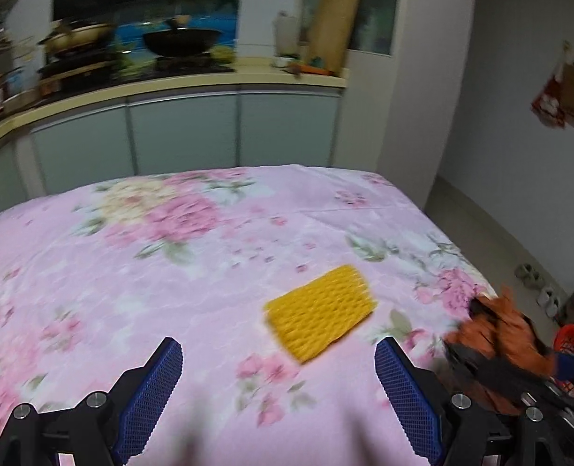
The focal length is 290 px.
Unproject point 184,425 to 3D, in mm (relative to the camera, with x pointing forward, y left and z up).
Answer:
(134, 60, -111)

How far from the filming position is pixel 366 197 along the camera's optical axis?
0.375m

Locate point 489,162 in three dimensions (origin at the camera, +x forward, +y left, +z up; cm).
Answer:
(170.7, -148.2, 56.8)

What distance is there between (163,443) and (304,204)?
0.910 ft

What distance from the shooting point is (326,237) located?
0.287m

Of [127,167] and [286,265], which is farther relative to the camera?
[127,167]

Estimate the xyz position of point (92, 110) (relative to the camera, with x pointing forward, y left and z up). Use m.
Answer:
(0.701, 0.601, 0.410)

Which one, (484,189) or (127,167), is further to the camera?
(484,189)

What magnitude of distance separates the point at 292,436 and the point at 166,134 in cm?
93.2

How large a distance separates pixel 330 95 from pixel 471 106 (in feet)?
4.992

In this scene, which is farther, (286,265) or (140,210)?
(140,210)

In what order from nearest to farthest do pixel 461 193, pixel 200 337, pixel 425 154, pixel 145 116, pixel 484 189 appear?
pixel 200 337, pixel 145 116, pixel 425 154, pixel 484 189, pixel 461 193

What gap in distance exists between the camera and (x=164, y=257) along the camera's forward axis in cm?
24.2

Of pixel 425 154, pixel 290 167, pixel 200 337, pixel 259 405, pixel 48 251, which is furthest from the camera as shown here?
pixel 425 154

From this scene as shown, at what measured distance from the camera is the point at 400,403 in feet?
0.270

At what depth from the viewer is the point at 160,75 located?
2.700 feet

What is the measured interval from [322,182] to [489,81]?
2084 millimetres

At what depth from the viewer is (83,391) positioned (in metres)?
0.134

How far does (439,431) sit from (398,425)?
0.374 ft

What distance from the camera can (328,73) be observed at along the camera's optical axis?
969 millimetres

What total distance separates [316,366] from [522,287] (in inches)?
71.31

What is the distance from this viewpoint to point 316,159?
1.125 metres

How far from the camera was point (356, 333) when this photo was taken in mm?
200
